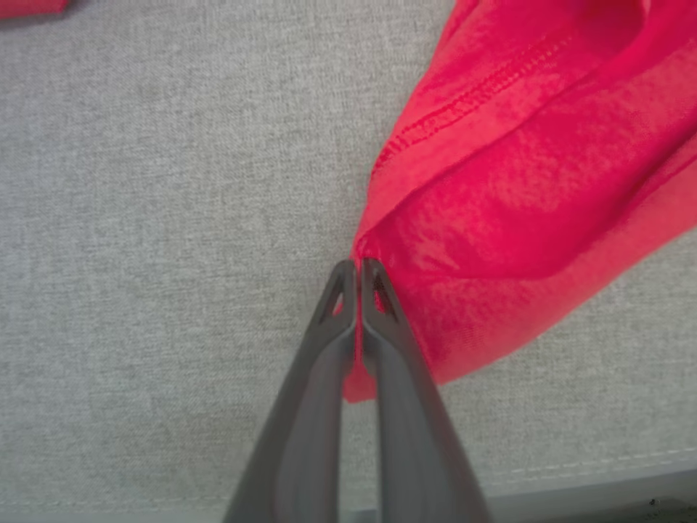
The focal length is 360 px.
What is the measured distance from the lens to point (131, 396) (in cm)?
12.4

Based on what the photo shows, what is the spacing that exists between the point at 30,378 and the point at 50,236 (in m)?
0.05

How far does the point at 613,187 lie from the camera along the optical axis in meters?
0.11

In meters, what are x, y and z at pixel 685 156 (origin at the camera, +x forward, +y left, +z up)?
(0.104, -0.103, 0.032)

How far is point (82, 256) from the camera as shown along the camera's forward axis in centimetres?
12.3

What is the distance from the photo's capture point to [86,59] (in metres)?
0.13

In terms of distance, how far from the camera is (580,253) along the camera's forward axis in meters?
0.11

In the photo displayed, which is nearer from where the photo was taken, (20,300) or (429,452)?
(429,452)

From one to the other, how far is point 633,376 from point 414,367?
99 mm

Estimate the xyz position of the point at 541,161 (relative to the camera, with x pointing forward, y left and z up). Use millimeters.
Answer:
(110, -61, 32)

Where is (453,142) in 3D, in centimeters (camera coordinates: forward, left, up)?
(11.2, -3.3, 3.8)

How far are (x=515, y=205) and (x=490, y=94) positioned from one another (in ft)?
0.12

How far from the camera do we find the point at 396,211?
4.47 inches

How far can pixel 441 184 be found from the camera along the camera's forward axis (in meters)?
0.11

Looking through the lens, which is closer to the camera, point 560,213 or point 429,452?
point 429,452

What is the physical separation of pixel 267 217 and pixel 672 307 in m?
0.14

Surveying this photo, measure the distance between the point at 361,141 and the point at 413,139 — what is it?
17 millimetres

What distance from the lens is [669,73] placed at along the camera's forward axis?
104mm

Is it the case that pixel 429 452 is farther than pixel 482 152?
No

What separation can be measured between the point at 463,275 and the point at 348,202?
4.4cm

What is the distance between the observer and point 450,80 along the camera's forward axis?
0.11m
